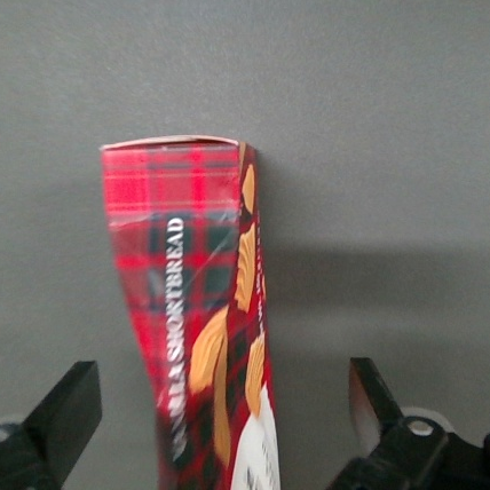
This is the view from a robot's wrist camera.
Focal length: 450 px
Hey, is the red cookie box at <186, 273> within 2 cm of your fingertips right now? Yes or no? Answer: no
